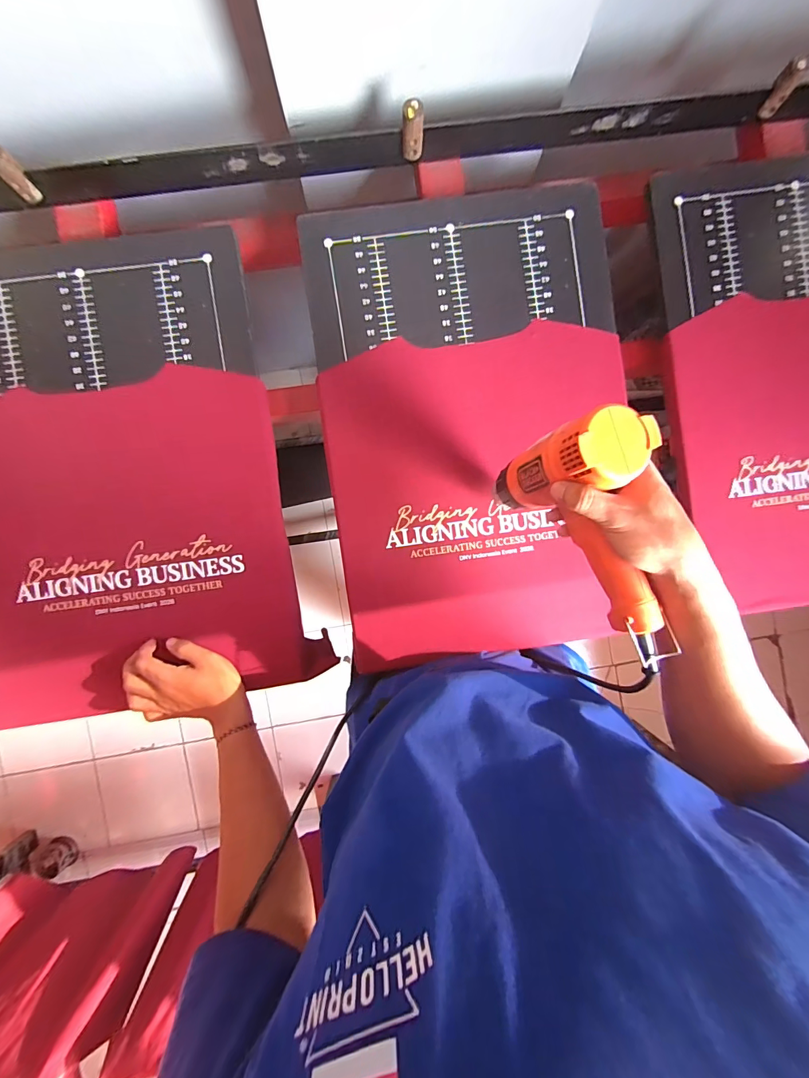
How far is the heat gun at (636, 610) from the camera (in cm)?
37.5
